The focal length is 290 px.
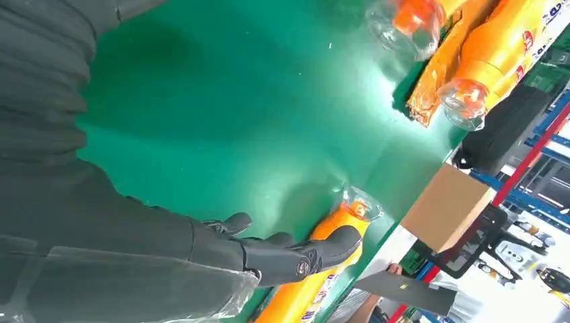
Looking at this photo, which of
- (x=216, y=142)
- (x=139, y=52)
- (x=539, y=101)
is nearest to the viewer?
(x=139, y=52)

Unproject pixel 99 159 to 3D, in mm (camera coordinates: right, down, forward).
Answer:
(-106, -2, 164)

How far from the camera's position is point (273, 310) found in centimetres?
40.0

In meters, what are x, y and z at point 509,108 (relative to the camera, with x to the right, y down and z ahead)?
(0.555, -0.137, 0.712)

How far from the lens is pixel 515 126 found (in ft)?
2.306

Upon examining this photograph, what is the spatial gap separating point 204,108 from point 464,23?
0.355 meters

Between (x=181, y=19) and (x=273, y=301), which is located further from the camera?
(x=273, y=301)

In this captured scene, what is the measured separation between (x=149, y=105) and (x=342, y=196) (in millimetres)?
318

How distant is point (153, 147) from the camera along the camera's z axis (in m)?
0.182

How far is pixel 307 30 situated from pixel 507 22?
0.280 meters

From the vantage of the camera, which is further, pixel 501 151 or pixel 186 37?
pixel 501 151

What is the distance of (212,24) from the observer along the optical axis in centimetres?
16.5

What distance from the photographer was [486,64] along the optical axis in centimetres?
35.3

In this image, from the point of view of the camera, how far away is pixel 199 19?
159 millimetres

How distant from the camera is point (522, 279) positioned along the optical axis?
106.65 inches

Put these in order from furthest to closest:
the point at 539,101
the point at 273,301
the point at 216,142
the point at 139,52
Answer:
the point at 539,101 → the point at 273,301 → the point at 216,142 → the point at 139,52

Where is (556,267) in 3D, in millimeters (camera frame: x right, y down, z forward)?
(2419, 929, 2572)

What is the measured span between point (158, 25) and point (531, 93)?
0.865 metres

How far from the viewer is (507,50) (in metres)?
0.344

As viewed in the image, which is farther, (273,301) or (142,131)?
(273,301)

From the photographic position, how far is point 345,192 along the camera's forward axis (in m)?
0.425

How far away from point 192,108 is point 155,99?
2.4cm

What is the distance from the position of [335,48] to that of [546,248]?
343.6 cm
